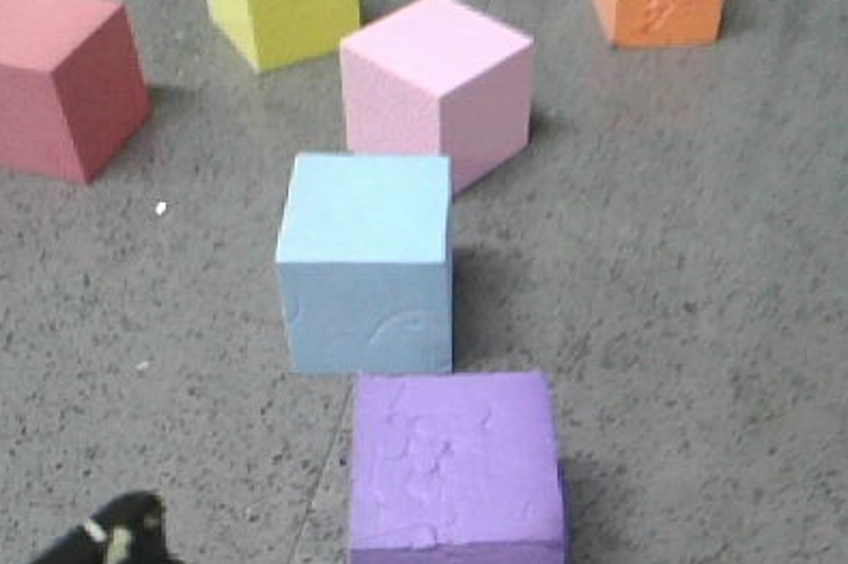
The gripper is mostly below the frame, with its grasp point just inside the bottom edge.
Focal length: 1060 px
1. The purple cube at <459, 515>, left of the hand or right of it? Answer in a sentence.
I'm going with left.
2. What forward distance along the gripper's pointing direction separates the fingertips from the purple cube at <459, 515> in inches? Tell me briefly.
Estimated 5.8 inches.
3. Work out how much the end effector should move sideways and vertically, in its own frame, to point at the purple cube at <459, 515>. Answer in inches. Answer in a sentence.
Shift 0.8 inches to the left and 3.6 inches down.
